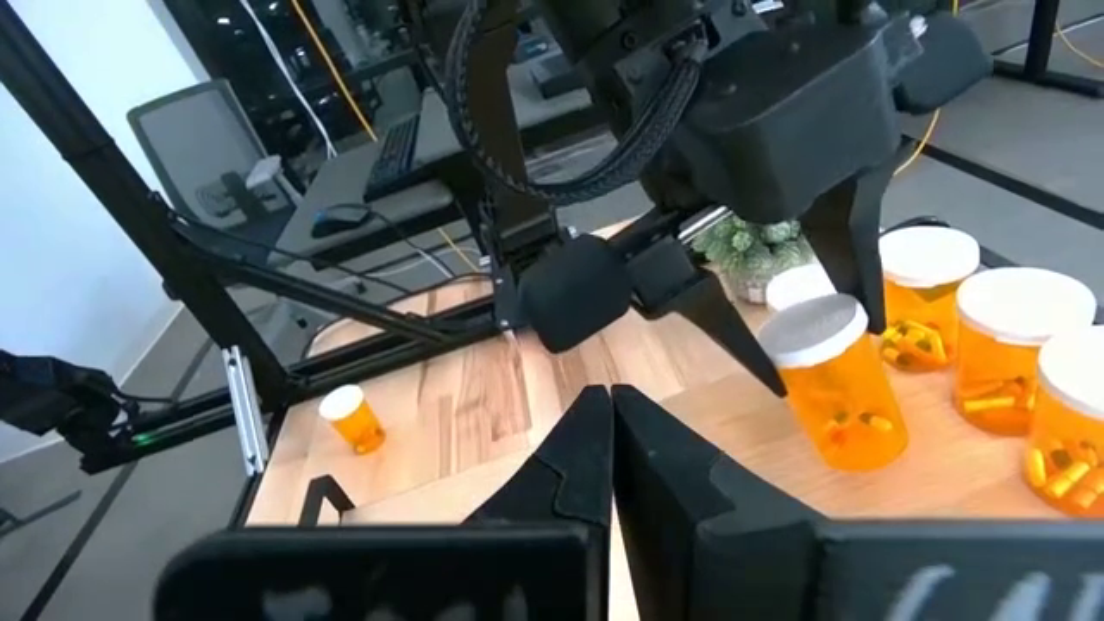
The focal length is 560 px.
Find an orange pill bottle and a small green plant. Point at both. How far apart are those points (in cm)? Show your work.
Orange pill bottle: at (815, 338), depth ≈ 22.1 cm
Small green plant: at (752, 250), depth ≈ 54.5 cm
Offset in the image plane ≈ 11.0 cm
Depth offset = 54.5 - 22.1 = 32.4 cm
Distance = sqrt(offset in the image plane^2 + depth offset^2) = sqrt(11.0^2 + 32.4^2) = 34.2 cm
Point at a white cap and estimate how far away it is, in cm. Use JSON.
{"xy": [1022, 302], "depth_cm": 23.5}
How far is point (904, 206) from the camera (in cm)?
213.5
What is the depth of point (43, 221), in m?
2.553
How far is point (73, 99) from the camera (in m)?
0.520
